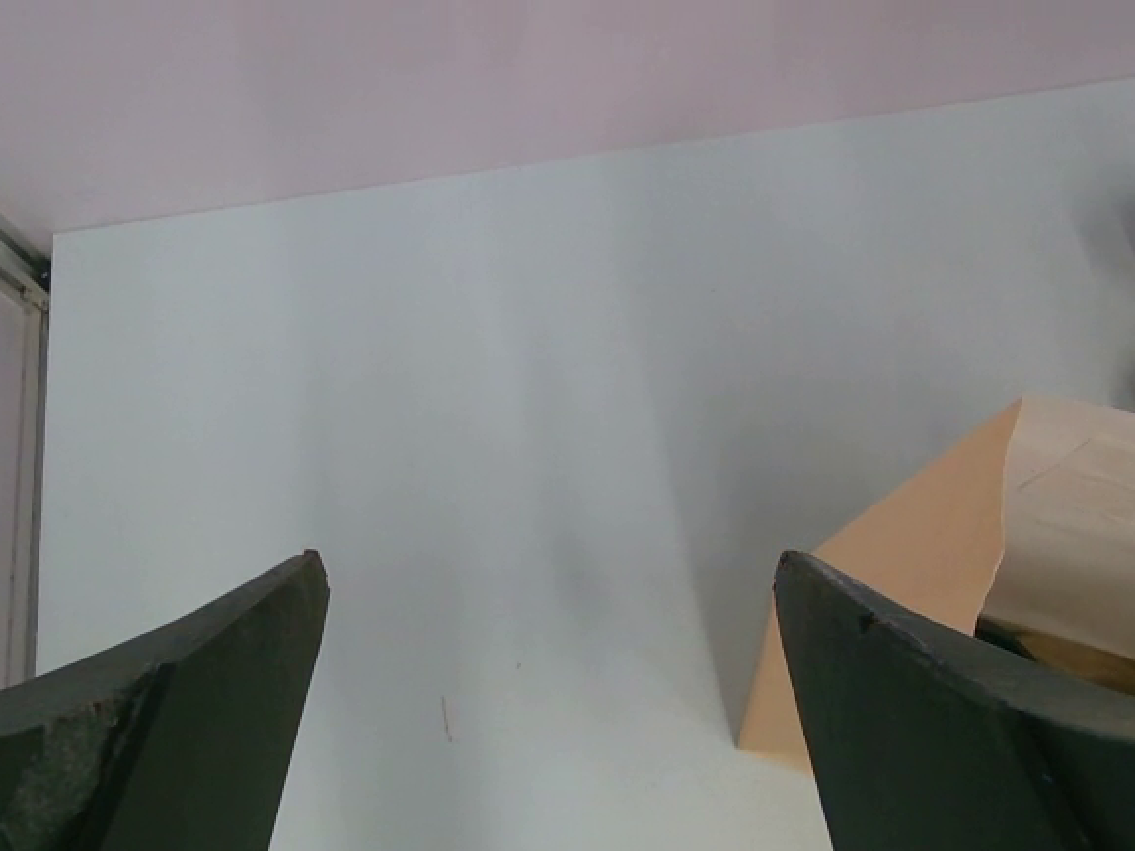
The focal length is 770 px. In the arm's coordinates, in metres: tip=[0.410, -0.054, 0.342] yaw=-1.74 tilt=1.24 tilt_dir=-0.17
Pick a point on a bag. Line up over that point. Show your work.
Bag: at (1025, 534)
Spot straight below the gripper: (562, 692)
Gap right in the picture ≈ 0.189 m
Gap up in the picture ≈ 0.045 m
Picture right, in the arm's axes = (cos(yaw), sin(yaw)) = (cos(-1.74), sin(-1.74)) = (-0.168, -0.986)
Picture up, in the arm's axes = (-sin(yaw), cos(yaw)) = (0.986, -0.168)
Move = gap right × picture right + gap up × picture up = 0.189 × (-0.168, -0.986) + 0.045 × (0.986, -0.168) = (0.013, -0.194) m
Goal = tip + move = (0.410, -0.054) + (0.013, -0.194) = (0.423, -0.248) m
Length of the move = √(0.013² + (-0.194)²) = 0.194 m
Already lined up (within 0.02 m)? 0.194 ≥ 0.02, so no
